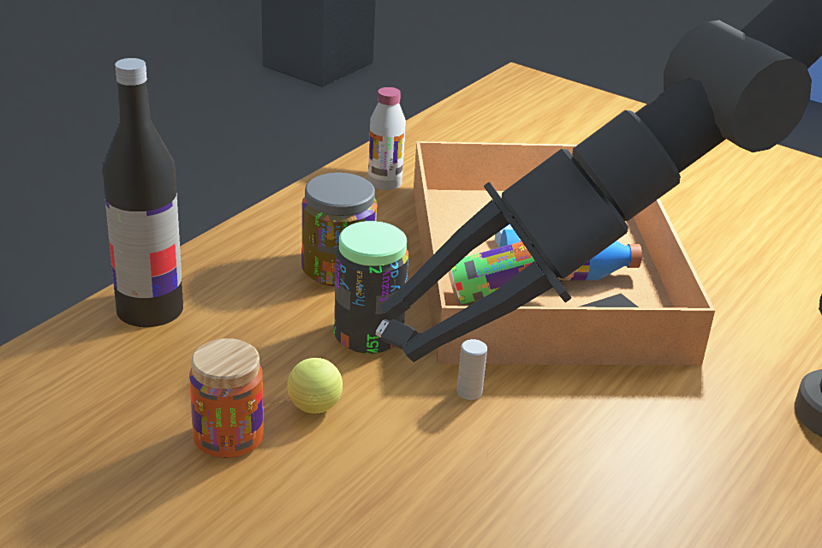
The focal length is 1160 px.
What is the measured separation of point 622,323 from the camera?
1270mm

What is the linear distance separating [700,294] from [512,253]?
0.711 feet

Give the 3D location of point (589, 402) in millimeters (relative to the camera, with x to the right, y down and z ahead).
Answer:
(191, 138, 1241)

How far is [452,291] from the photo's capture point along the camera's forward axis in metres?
1.402

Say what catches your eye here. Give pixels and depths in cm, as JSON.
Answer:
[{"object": "bottle", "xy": [141, 209], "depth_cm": 123.0}]

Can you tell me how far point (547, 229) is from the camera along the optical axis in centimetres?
83.2

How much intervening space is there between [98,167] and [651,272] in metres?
1.943

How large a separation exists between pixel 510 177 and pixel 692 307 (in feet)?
1.239

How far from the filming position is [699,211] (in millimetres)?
1613

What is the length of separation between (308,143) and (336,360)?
6.556 feet

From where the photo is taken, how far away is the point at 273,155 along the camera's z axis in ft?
10.309

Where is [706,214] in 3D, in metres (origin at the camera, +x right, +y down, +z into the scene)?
(0.409, -0.082, 1.606)

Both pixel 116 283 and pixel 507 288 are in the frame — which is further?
pixel 116 283

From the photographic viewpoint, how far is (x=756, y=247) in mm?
1536

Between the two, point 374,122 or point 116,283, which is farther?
point 374,122

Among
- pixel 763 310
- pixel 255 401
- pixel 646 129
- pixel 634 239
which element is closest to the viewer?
pixel 646 129

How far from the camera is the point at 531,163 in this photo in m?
1.604

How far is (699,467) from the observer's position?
1164mm
